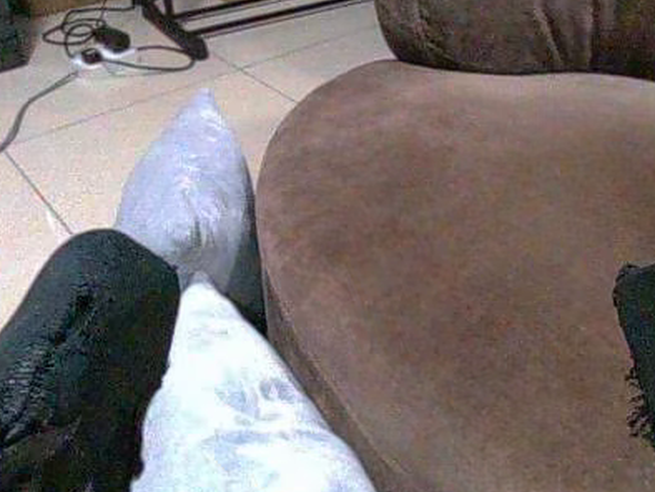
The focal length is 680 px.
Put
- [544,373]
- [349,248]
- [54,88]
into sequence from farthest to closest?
[54,88] → [349,248] → [544,373]

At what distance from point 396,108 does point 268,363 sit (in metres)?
0.26

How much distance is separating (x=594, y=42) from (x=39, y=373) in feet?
2.38

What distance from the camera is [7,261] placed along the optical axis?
106.9 centimetres

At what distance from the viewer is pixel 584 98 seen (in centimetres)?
61.0

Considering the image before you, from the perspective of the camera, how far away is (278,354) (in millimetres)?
469

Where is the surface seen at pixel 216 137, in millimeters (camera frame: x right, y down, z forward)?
(-101, -101, 624)

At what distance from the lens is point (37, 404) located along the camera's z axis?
0.07m

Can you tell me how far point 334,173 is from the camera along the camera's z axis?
52.2cm

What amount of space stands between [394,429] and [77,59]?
146.8cm

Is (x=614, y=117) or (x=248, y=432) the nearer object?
(x=248, y=432)

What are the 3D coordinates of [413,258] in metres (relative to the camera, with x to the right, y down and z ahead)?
(0.056, 0.008, 0.432)

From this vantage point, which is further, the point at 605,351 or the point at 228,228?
the point at 228,228

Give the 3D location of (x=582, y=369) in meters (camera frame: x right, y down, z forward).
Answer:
(0.136, 0.066, 0.356)

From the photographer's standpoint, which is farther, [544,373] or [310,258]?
[310,258]

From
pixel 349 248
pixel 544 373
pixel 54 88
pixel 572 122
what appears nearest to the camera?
pixel 544 373

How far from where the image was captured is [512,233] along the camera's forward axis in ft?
1.43

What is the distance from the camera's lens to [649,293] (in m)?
0.10

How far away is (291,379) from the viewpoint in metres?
0.44

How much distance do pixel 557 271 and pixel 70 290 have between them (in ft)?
1.22

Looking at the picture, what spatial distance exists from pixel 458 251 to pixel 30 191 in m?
1.01

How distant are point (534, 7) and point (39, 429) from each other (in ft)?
2.27

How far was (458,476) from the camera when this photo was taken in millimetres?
333
